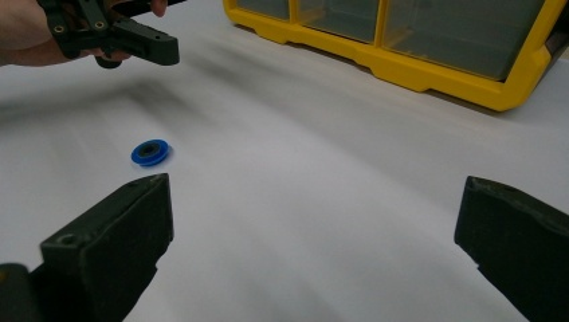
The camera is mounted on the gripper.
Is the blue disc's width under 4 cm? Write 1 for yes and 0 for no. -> 1
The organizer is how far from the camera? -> 23.7 cm
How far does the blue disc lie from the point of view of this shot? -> 23.1 cm
